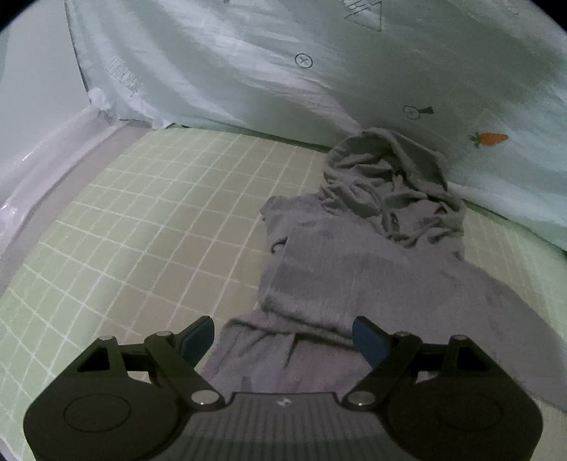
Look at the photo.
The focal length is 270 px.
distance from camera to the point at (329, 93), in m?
About 0.375 meters

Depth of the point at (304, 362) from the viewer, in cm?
About 21.9 centimeters

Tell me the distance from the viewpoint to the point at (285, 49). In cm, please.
About 33.0 centimeters

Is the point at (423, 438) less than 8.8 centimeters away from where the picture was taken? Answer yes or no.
Yes

